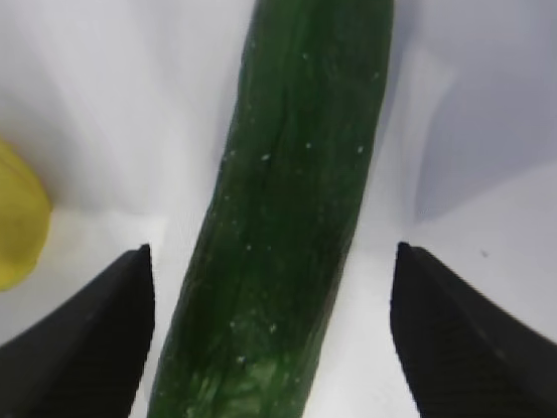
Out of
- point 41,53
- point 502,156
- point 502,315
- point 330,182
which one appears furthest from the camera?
point 41,53

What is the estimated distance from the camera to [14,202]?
0.14 meters

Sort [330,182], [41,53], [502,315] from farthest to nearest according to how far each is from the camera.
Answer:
[41,53] → [330,182] → [502,315]

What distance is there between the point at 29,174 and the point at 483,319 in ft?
0.44

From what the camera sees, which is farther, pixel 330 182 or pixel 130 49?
pixel 130 49

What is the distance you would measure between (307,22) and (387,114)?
0.143 ft

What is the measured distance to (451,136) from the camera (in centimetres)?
13.5

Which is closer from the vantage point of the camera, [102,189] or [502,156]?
[502,156]

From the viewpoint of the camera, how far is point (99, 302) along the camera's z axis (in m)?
0.09

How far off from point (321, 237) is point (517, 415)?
54mm

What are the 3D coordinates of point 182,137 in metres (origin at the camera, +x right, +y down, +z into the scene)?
(-0.030, -0.022, 0.153)

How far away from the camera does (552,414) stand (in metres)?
0.06

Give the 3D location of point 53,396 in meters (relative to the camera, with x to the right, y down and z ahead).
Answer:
(-0.031, 0.026, 0.071)

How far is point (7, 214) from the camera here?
13.7 cm

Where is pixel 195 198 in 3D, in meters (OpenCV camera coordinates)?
(-0.026, -0.003, 0.155)

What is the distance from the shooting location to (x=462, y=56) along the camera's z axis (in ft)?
0.43

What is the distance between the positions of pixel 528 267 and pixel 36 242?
13.8 cm

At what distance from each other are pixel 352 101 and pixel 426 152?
3.9cm

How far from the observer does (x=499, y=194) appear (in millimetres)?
134

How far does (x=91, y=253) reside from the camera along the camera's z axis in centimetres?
16.5

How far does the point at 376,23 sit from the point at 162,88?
73 millimetres

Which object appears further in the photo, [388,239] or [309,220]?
[388,239]

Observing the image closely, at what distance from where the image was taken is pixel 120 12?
15.1 centimetres
